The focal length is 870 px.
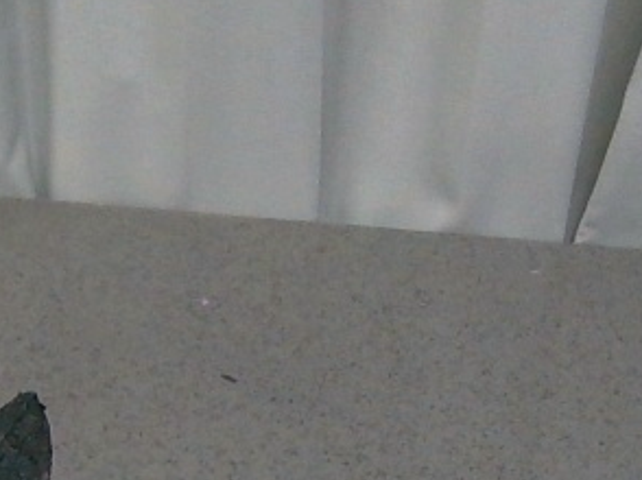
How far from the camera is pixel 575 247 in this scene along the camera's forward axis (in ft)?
2.150

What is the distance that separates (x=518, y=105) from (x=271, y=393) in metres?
0.262

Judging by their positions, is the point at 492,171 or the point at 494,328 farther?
the point at 492,171

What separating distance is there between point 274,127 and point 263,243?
83 mm

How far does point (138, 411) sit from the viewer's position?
1.579 ft

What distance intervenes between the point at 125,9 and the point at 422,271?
27.0 cm

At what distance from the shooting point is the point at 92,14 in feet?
1.942

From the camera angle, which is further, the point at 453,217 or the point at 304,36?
the point at 453,217

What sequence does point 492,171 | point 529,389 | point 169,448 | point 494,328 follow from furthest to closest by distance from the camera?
point 492,171, point 494,328, point 529,389, point 169,448

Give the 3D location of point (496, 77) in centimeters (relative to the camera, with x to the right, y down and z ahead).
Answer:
(11.8, -10.9, 58.8)

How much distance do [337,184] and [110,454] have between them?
28.5cm

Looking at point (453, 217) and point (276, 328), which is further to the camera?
point (453, 217)

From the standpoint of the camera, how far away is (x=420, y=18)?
583 mm

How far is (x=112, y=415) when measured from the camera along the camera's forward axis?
1.571ft

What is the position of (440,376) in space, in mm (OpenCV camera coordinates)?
(71, 82, 521)

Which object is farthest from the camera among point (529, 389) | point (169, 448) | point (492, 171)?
point (492, 171)

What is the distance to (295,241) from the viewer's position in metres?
0.639

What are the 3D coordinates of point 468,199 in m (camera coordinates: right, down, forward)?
(0.109, -0.030, 0.647)

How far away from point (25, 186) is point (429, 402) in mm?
370

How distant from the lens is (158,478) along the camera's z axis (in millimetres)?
440

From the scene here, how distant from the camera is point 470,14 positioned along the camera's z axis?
57.4 centimetres

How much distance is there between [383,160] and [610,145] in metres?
0.161

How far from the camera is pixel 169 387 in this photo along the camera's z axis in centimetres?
50.0
